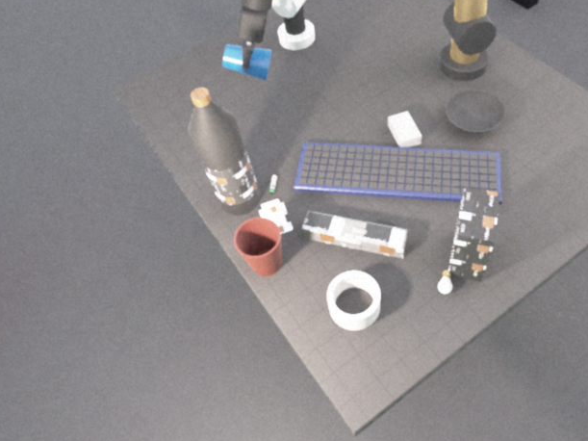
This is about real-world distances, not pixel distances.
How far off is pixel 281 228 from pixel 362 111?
36.9 centimetres

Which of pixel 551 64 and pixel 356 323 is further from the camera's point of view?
pixel 551 64

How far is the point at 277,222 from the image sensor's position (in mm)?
1109

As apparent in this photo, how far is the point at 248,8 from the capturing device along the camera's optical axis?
3.386 feet

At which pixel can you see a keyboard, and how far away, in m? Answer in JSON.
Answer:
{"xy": [396, 171], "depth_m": 1.121}

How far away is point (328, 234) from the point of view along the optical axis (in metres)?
1.034

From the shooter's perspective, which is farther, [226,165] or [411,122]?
[411,122]

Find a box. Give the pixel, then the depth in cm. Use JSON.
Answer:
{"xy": [474, 233], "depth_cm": 86.2}

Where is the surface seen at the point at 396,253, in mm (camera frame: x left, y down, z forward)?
(-198, 65, 1015)

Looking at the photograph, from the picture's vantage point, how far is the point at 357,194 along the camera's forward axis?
43.88 inches

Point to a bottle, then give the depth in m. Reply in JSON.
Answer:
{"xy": [222, 154], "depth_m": 0.970}

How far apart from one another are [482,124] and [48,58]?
7.291 feet

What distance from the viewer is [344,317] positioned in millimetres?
926

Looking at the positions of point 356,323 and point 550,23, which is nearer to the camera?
point 356,323

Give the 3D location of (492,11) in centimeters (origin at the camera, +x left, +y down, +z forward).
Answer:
(-92.0, -97.1, 236.1)

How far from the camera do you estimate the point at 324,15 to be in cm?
146.6

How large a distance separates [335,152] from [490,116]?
36.9 cm

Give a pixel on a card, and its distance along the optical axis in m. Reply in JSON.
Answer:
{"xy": [276, 214], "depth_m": 1.121}

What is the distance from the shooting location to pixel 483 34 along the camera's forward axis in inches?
45.39

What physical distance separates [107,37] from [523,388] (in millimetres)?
2385

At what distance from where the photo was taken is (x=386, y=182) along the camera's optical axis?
110.9 cm
